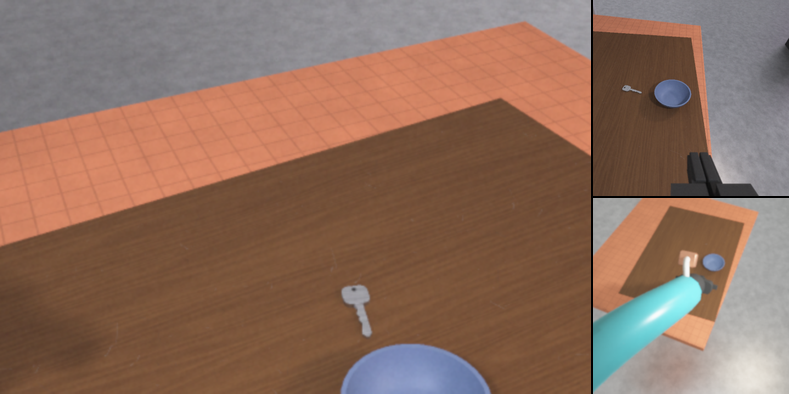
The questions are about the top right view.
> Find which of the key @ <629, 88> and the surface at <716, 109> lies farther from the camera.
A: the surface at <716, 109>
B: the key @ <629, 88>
A
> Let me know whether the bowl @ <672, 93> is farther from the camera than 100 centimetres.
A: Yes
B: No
B
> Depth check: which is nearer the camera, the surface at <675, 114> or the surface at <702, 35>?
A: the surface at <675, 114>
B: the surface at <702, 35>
A
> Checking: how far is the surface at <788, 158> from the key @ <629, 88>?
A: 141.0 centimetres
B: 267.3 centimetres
A
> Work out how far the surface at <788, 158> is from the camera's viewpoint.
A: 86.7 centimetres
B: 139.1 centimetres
B
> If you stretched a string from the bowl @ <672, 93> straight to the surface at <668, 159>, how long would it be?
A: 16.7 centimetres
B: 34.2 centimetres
A
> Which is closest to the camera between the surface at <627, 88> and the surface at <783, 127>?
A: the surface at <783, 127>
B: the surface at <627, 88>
B
